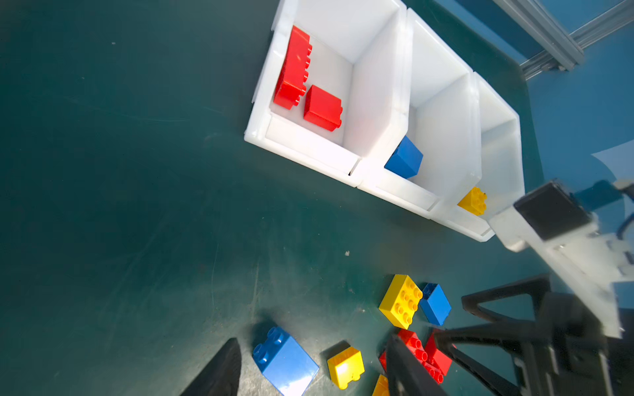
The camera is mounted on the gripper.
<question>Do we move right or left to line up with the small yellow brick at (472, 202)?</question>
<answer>Right</answer>
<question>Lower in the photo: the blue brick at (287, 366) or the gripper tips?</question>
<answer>The blue brick at (287, 366)</answer>
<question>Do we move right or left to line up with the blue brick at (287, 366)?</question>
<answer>Left</answer>
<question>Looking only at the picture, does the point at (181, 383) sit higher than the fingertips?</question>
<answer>No</answer>
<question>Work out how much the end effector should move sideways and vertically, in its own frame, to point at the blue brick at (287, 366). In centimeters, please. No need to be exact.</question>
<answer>Left: 2 centimeters, down: 9 centimeters</answer>
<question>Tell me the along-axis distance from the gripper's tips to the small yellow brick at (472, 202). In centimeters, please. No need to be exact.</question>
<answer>21 centimeters</answer>
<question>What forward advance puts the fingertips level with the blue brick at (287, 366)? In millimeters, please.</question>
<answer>37 millimeters</answer>
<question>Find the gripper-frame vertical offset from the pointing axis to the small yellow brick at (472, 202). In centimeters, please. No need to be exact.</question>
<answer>Down: 5 centimeters</answer>
